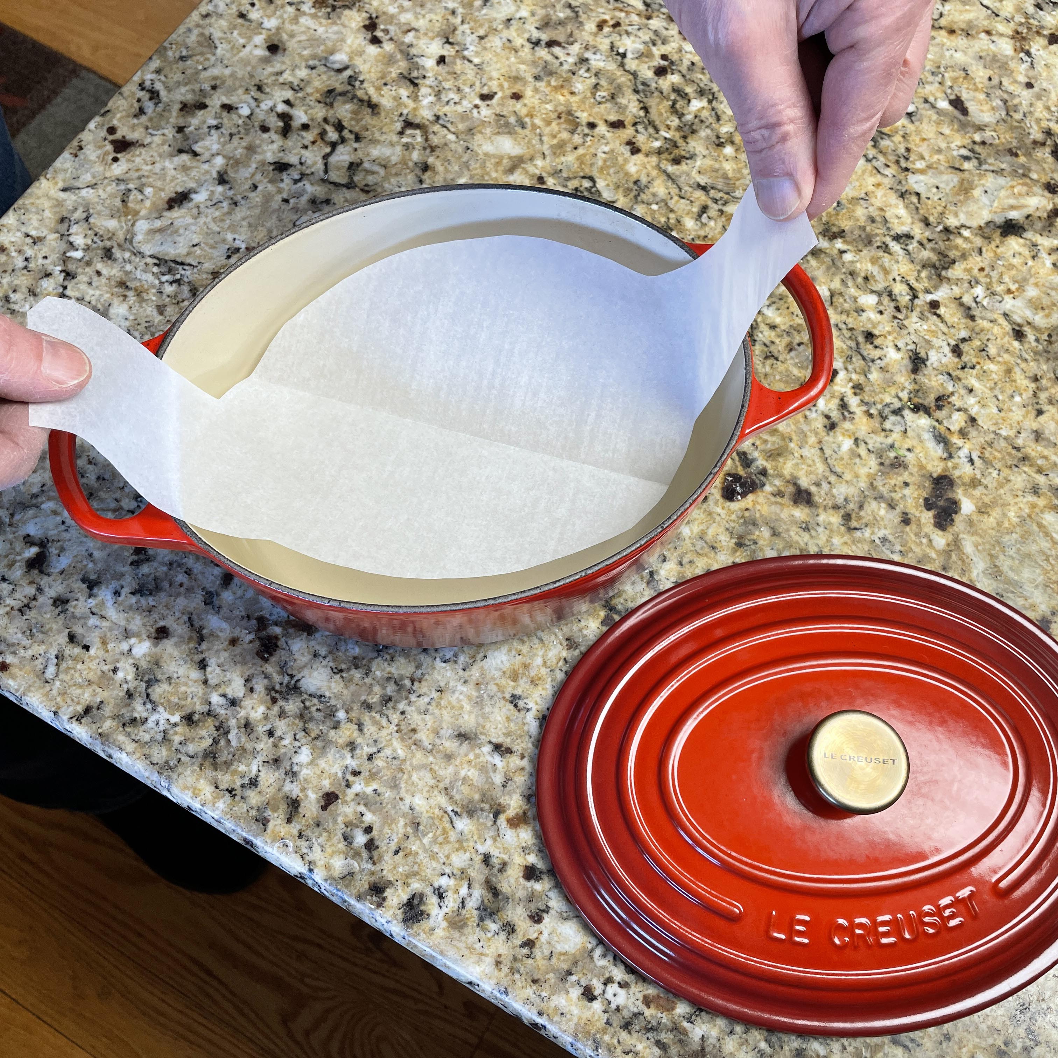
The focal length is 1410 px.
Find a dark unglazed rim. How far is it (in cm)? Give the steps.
Position in the image: (492, 599)
Opposite edges: (158, 353), (746, 408)
Apparent size = √((746 - 158)² + (408 - 353)²) = 591 px
True size ≈ 23.0 cm
Depth = focal length × true size / apparent size = 1410 × 23.0 / 591 = 54.9 cm
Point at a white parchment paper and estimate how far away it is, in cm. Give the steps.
Position in the image: (441, 403)
Opposite edges: (39, 424), (811, 245)
Apparent size = √((811 - 39)² + (424 - 245)²) = 792 px
True size ≈ 38.3 cm
Depth = focal length × true size / apparent size = 1410 × 38.3 / 792 = 68.2 cm
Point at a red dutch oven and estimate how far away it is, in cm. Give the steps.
Position in the image: (351, 248)
Opposite edges: (55, 465), (833, 359)
Apparent size = √((833 - 55)² + (465 - 359)²) = 785 px
True size ≈ 36.2 cm
Depth = focal length × true size / apparent size = 1410 × 36.2 / 785 = 65.0 cm
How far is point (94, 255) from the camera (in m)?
0.718
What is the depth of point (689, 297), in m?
0.645
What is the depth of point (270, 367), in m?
0.689
